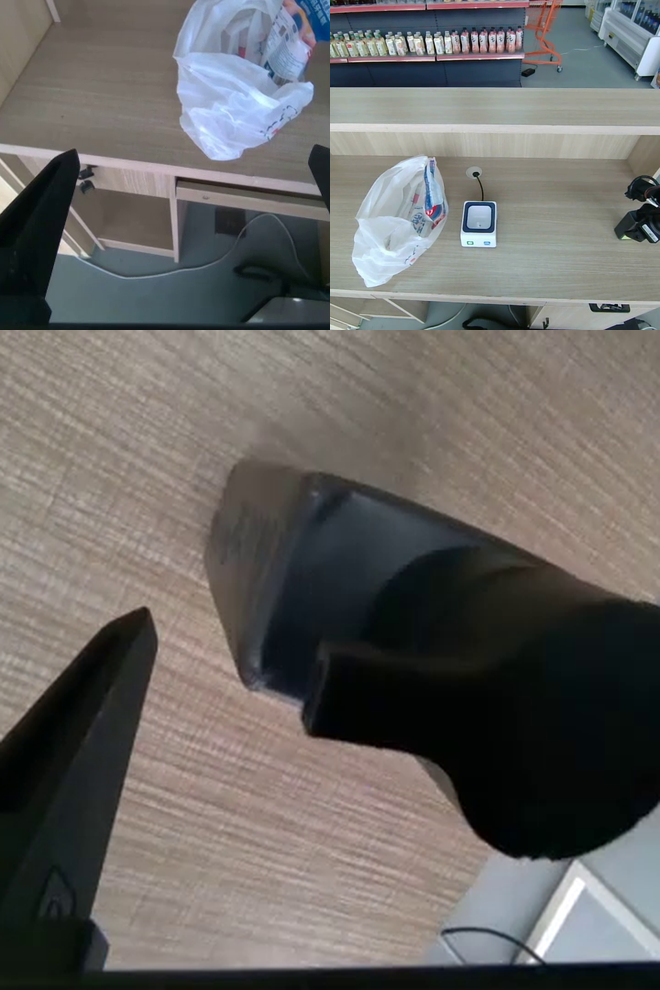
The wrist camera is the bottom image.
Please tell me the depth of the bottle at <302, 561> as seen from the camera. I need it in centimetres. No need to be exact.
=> about 9 cm
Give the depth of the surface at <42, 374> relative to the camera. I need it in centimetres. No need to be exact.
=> about 15 cm
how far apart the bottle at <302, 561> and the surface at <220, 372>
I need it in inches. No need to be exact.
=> about 4 in
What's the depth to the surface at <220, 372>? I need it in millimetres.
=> about 162 mm
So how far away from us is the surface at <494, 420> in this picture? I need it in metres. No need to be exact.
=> about 0.19 m
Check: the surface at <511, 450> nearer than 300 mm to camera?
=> yep
